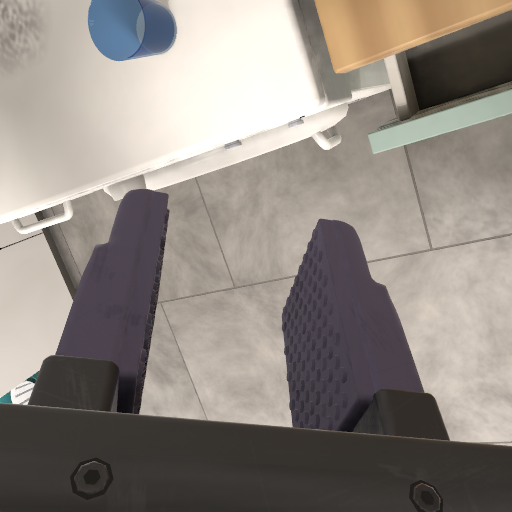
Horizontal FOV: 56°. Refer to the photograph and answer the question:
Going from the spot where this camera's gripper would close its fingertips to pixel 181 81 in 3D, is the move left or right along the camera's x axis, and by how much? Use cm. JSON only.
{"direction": "left", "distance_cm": 6.4}

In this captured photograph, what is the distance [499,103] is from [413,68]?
0.469 ft

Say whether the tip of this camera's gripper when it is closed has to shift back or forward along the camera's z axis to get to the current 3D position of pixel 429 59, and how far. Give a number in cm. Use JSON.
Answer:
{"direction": "forward", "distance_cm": 34.7}

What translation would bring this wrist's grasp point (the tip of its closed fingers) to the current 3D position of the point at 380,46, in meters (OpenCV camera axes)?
(0.093, -0.147, 0.206)

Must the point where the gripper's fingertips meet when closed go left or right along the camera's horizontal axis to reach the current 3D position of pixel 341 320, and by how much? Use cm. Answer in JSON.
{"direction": "right", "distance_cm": 2.4}

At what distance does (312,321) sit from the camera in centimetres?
11.3

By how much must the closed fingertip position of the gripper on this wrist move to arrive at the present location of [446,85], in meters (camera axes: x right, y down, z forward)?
(0.196, -0.171, 0.349)

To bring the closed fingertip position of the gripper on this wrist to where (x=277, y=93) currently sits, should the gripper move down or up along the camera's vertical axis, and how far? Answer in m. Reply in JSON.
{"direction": "up", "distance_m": 0.146}

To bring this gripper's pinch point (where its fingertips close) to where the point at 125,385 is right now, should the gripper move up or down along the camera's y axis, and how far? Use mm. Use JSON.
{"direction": "down", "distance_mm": 20}

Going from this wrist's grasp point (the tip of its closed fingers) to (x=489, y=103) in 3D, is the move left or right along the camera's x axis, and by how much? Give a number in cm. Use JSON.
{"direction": "right", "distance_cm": 18.5}

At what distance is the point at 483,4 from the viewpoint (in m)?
0.307

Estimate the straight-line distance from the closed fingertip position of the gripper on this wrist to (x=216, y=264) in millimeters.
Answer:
1406

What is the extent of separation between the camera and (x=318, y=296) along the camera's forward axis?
111 mm

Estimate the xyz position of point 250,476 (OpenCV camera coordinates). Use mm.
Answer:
(-1, 28, 62)

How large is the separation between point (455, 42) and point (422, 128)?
138mm

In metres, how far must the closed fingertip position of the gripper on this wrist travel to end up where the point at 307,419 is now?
0.046

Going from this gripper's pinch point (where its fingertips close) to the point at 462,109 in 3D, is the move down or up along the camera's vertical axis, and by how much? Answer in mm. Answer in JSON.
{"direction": "up", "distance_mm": 115}

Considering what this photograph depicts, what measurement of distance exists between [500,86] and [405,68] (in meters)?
0.085

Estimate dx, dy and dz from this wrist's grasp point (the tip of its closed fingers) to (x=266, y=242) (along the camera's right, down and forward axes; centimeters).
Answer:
(3.8, -4.1, 130.8)

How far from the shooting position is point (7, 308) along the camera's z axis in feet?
4.875
